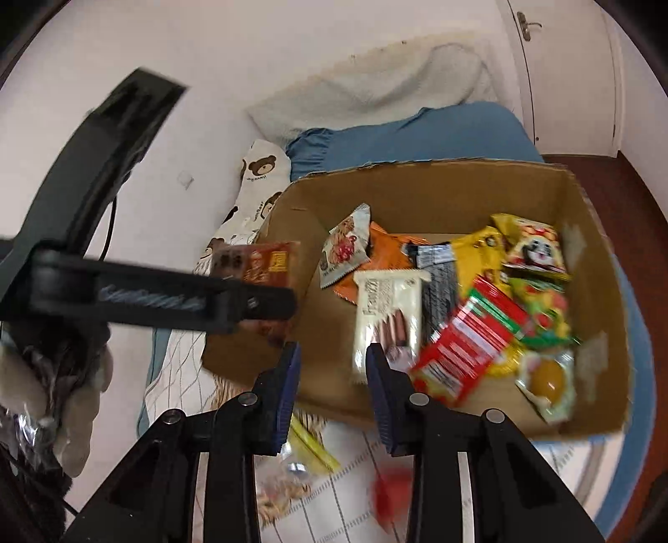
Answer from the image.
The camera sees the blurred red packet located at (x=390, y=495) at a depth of 17.6 centimetres.
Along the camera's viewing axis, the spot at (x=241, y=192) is 125.3 centimetres out.
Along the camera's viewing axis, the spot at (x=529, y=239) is 19.3 centimetres out.
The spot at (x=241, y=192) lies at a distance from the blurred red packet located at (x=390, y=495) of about 137.9 centimetres.
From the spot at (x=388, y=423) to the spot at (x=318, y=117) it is 160.6 centimetres.
